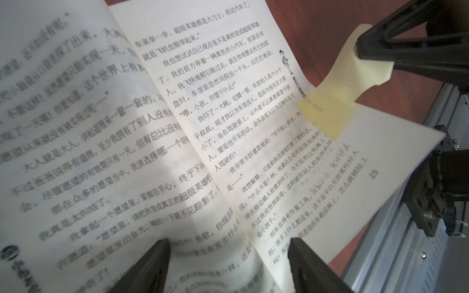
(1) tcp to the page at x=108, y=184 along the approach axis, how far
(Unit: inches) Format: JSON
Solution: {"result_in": 0.4}
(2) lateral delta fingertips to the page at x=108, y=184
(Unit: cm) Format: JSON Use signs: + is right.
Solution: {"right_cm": -6.8}
